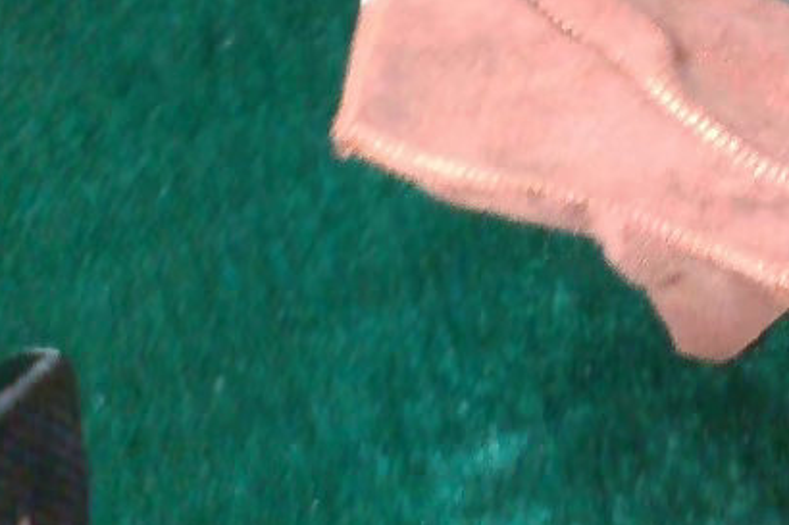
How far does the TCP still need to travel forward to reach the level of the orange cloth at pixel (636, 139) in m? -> 0.182 metres
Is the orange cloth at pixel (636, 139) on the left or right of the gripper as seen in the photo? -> right
